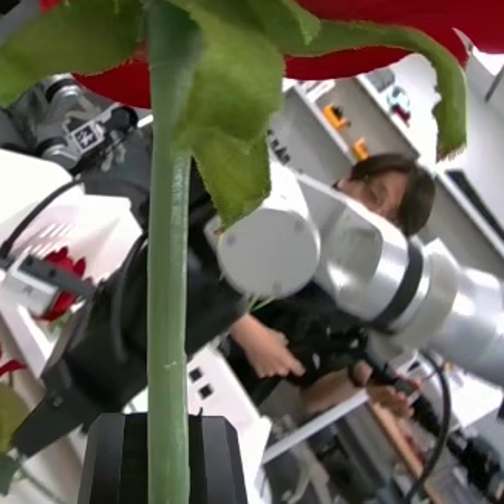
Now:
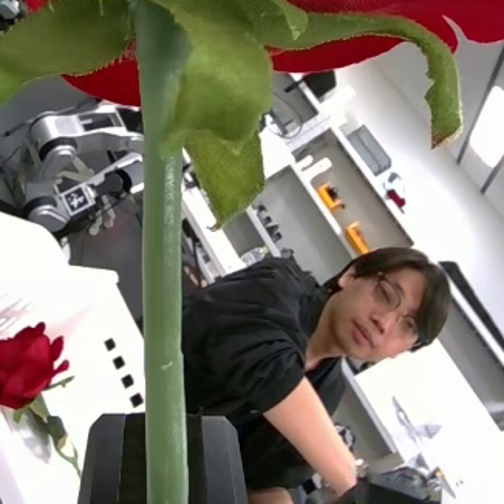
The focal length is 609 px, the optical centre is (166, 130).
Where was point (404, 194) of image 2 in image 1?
[408, 107]
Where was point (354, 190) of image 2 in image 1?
[359, 108]
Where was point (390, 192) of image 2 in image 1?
[394, 107]
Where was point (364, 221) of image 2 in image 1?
[369, 137]
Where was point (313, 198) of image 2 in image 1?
[318, 119]
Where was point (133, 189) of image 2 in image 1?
[140, 123]
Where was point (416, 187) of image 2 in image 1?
[420, 100]
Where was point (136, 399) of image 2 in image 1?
hidden
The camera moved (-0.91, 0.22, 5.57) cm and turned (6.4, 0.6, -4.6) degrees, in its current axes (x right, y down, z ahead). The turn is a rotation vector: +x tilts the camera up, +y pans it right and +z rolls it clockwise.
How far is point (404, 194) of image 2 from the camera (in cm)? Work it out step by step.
In image 1: (408, 107)
Lens distortion: small
Corrected for the turn = (408, 107) rotated by (-6.4, -0.6, 4.6) degrees = (400, 194)
Parallax in x = 400 - 404 = -4 px, too small to triangulate
Depth by eye: about 511.6 cm
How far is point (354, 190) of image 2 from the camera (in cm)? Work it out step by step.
In image 1: (359, 108)
Lens distortion: small
Corrected for the turn = (359, 108) rotated by (-6.4, -0.6, 4.6) degrees = (351, 191)
Parallax in x = 351 - 354 = -3 px, too small to triangulate
Depth by eye: about 519.1 cm
